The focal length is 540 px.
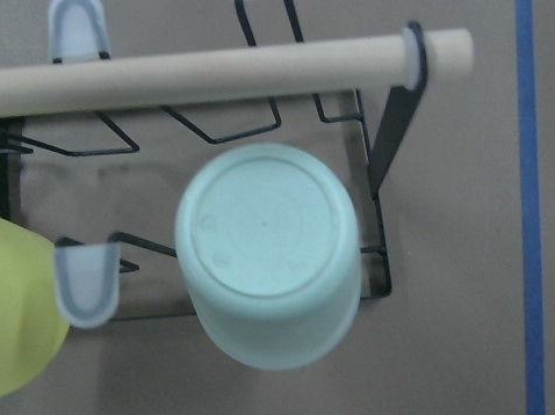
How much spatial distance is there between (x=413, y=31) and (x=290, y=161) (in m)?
0.052

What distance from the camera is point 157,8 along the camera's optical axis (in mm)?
355

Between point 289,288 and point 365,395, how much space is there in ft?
0.570

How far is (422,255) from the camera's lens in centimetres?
31.5

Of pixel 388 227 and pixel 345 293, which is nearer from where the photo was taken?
pixel 345 293

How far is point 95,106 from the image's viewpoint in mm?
157

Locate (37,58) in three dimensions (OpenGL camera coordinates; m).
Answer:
(-0.160, 0.099, -0.354)

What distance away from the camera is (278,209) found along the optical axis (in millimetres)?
165

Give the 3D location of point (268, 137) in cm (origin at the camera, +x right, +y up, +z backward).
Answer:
(-0.5, 4.4, -33.4)

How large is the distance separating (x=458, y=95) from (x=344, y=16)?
0.088 meters

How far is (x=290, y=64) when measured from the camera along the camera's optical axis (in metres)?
0.150

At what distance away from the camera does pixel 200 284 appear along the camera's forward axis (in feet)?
0.525

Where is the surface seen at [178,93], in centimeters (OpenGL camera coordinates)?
(-2.8, 3.3, -15.3)

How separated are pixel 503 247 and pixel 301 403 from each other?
0.146m

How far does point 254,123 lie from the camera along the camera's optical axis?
0.337 m

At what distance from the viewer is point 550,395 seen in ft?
0.978

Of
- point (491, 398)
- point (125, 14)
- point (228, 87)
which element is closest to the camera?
point (228, 87)

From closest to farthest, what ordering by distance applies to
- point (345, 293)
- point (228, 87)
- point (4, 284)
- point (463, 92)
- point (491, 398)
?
1. point (228, 87)
2. point (345, 293)
3. point (4, 284)
4. point (491, 398)
5. point (463, 92)

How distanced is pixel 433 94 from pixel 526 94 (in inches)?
2.18

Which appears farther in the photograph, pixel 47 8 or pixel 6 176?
pixel 47 8

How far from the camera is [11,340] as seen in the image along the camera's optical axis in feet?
0.662

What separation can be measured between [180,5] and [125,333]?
214mm

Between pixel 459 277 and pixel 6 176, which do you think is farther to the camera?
pixel 6 176
